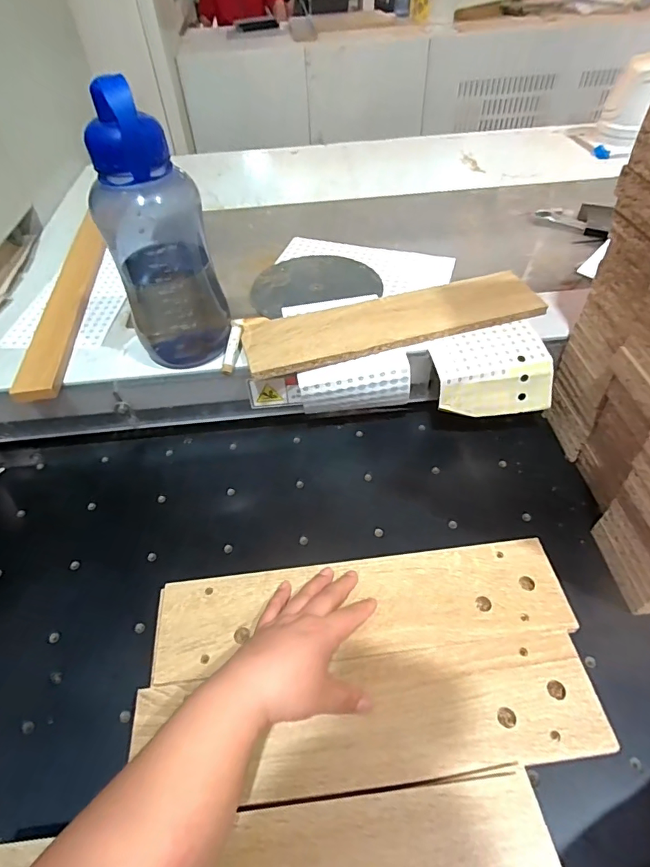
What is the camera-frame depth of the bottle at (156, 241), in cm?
46.6
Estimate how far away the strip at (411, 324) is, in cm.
57.9
